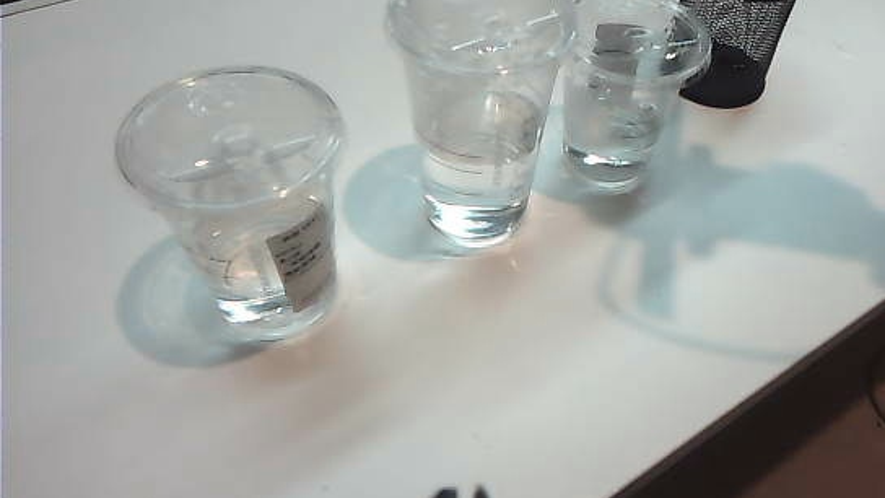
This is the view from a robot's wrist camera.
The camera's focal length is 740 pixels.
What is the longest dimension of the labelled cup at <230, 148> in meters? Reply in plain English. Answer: The true length of the labelled cup at <230, 148>, not its pixel size, is 0.131 metres.
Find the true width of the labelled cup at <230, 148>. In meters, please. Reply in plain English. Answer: The width of the labelled cup at <230, 148> is 0.088 metres.
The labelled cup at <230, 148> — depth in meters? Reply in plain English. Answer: From the viewpoint of this photo, the labelled cup at <230, 148> is 0.323 metres away.
